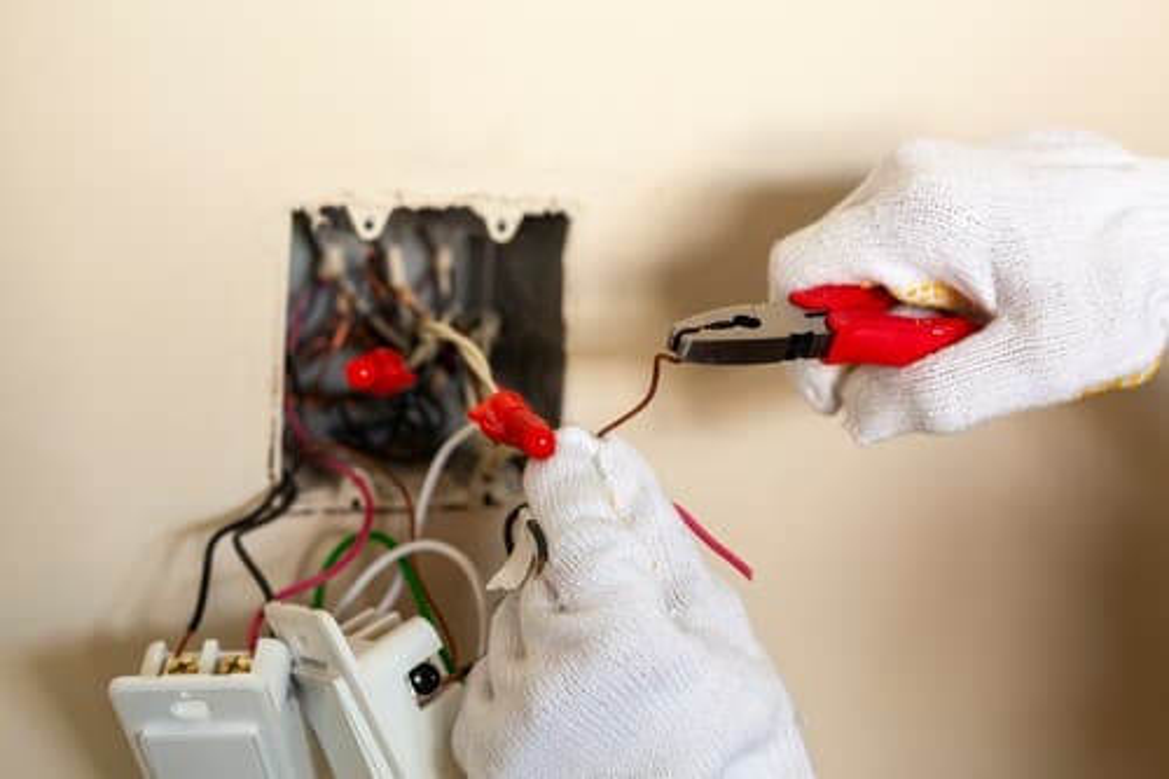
Input: I need the width of the white work glove near (623, 644). No need to be exact.
Output: approx. 10 cm
Input: Compare the depth of the white work glove near (623, 644) and the electrical wire near (361, 532); which is closer to the camera?
Output: the white work glove
Input: The red-handled pliers and the black wire near (211, 553): which of them is farther from the lens?
Output: the black wire
